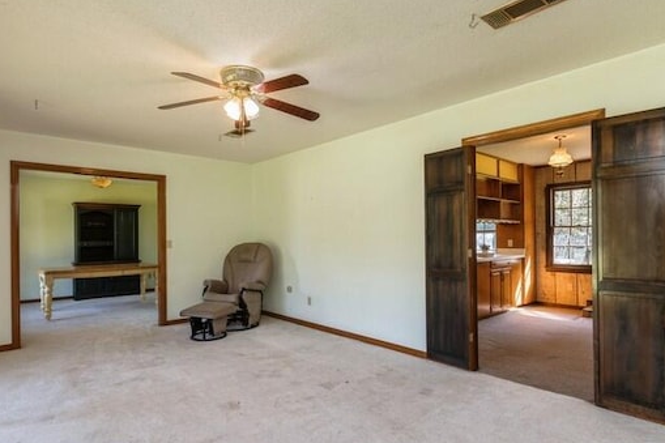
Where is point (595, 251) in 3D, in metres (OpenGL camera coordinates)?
(1.85, -0.22, -2.90)

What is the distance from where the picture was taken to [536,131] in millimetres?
3262

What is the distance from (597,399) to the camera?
112 inches

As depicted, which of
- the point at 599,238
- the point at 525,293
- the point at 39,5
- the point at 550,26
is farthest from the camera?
the point at 525,293

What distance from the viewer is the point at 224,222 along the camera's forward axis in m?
5.95

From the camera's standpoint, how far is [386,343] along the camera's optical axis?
14.1 feet

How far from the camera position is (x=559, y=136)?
492 cm

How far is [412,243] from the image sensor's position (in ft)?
13.5

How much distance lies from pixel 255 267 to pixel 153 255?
433cm

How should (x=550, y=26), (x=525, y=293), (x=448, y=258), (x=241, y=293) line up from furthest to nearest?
(x=525, y=293), (x=241, y=293), (x=448, y=258), (x=550, y=26)

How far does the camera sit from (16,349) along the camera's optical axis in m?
4.08

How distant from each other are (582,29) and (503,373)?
2.68 metres

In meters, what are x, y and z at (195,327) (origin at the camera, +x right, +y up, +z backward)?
(-1.64, -1.26, -4.58)

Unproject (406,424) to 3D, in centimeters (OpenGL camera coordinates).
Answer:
(47, -131, -255)

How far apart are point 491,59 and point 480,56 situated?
107 mm

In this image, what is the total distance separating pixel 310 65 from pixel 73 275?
512cm

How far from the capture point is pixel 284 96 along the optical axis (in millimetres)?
3334

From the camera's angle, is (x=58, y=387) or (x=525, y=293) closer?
(x=58, y=387)

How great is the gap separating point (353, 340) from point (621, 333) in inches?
101

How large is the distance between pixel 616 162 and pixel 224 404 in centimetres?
320

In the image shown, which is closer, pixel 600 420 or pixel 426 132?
pixel 600 420

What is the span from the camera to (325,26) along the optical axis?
7.45ft
